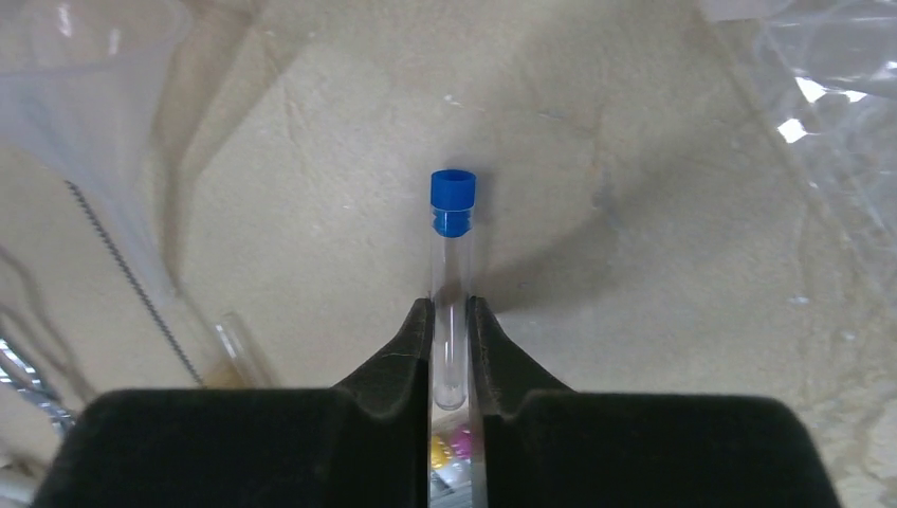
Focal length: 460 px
Operator: The arm must reach the tube at (x=453, y=182), starting from the translucent funnel at (x=85, y=48); which direction across the image is that, right or left?
(a) left
(b) right
Robot: (b)
Operator: Going sideways from the left border of the picture to the translucent funnel at (x=85, y=48), would the path cross the tube at (x=453, y=182)'s horizontal position?
(a) no
(b) yes
Robot: (a)
